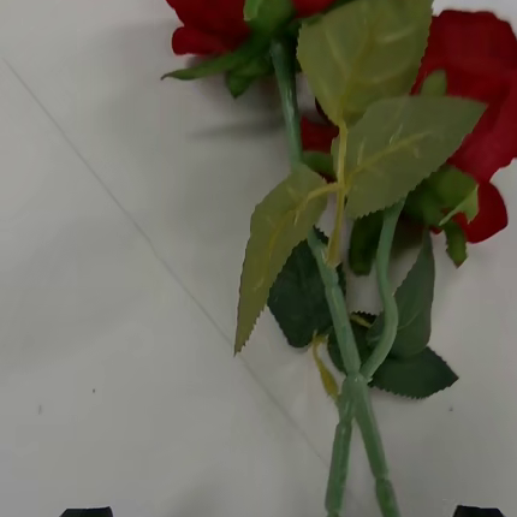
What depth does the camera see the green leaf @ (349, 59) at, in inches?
Approximately 6 in.

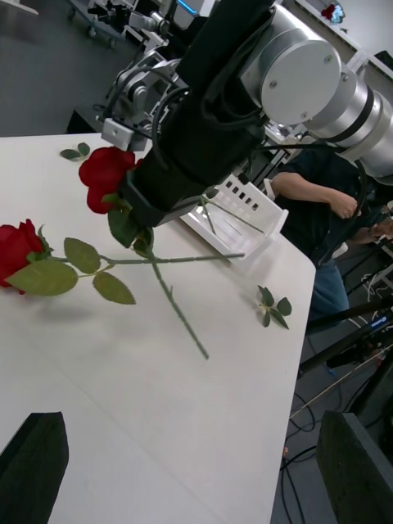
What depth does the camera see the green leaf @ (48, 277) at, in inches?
Approximately 15 in.

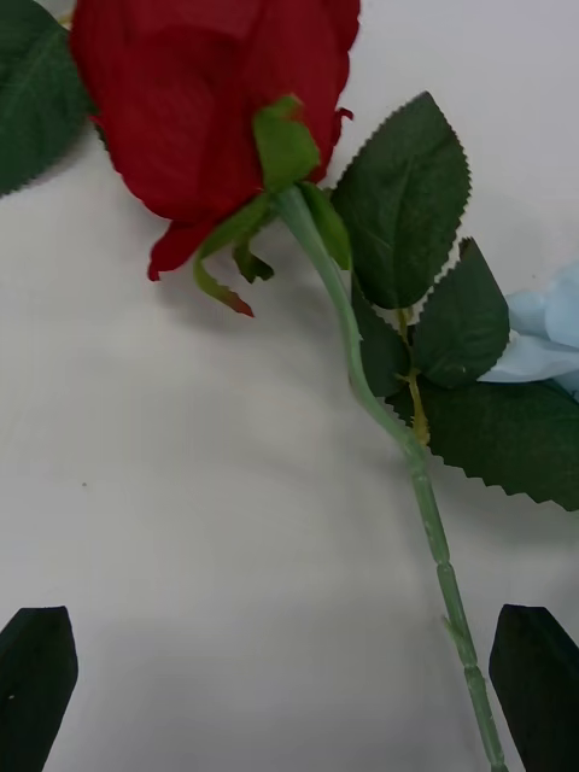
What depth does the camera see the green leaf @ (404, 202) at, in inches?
Approximately 6 in.

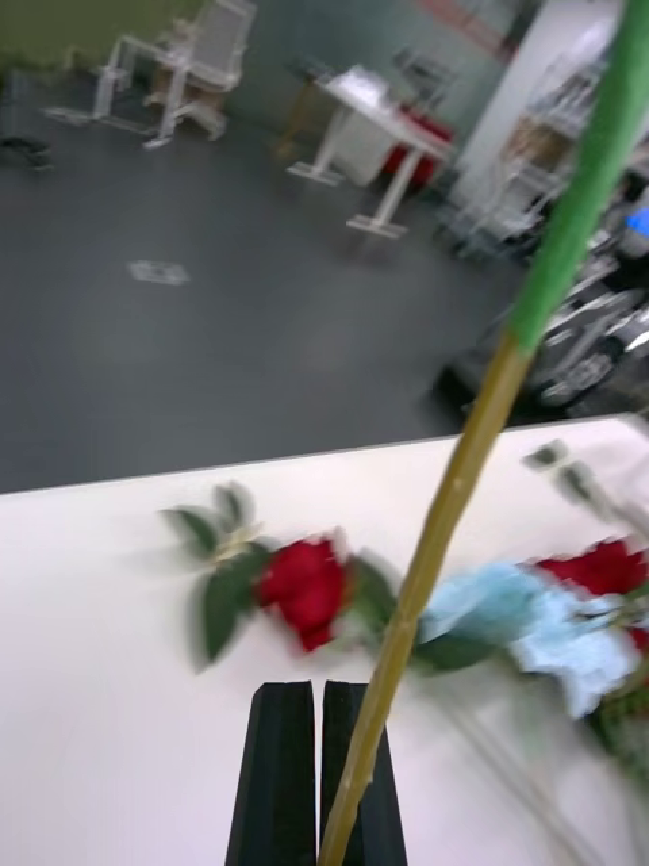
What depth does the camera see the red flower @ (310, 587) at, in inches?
Approximately 15 in.

